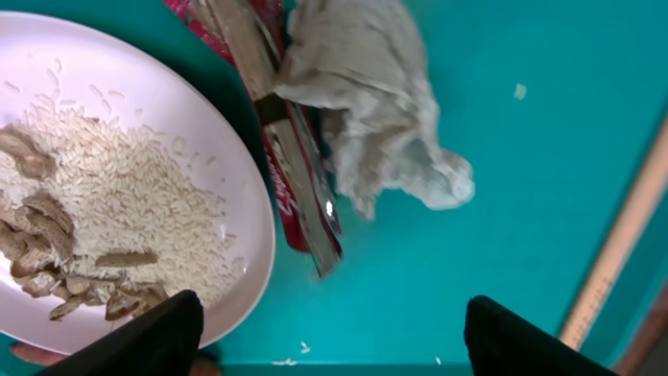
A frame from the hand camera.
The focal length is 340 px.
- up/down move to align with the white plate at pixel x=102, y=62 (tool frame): Up by 58 millimetres
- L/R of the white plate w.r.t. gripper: Left
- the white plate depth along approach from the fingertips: 80 millimetres
